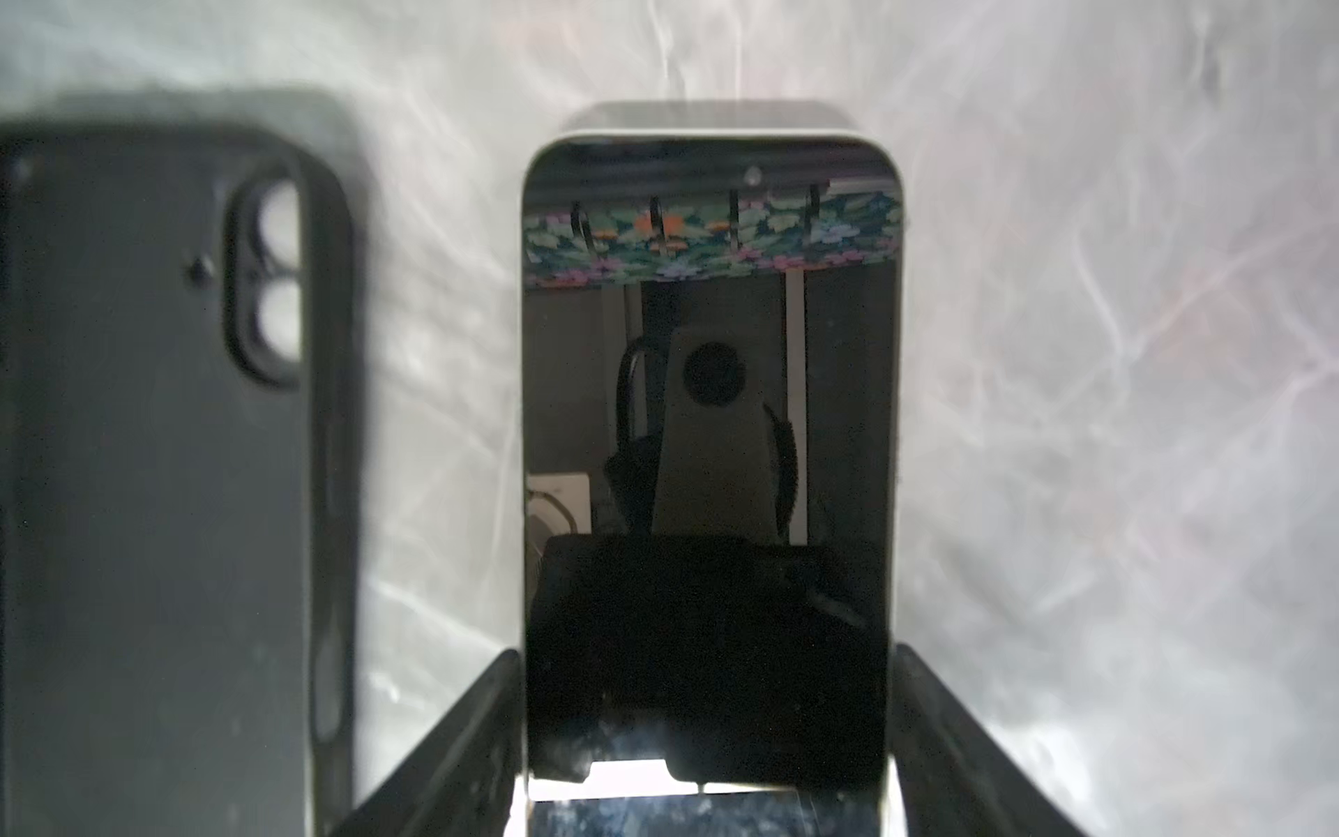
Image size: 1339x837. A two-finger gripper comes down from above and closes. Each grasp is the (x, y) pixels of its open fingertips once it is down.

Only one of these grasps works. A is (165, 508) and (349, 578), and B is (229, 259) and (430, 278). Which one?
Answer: B

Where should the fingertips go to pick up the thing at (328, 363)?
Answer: [[211, 329], [450, 289]]

